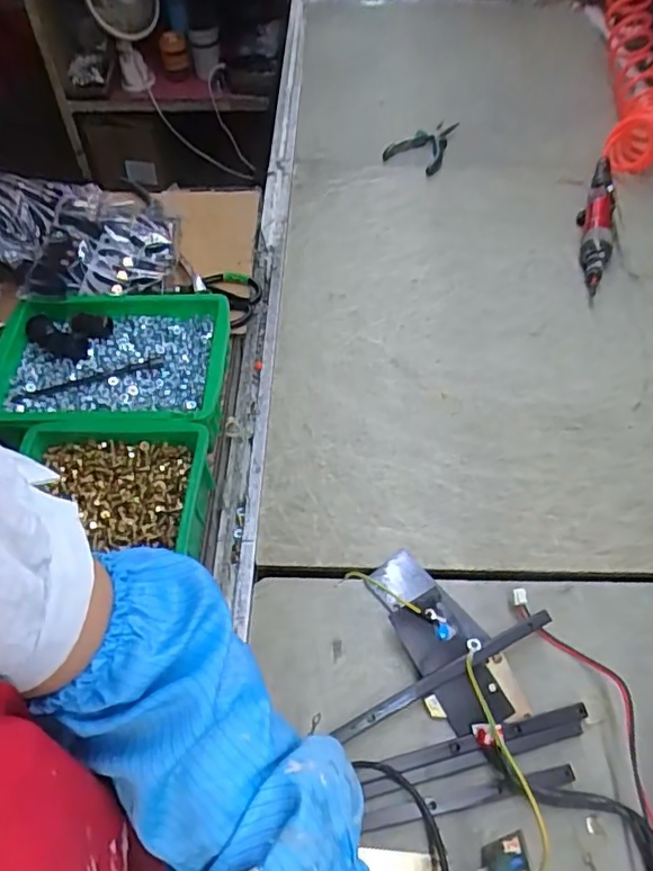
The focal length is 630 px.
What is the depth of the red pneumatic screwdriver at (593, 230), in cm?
88.1
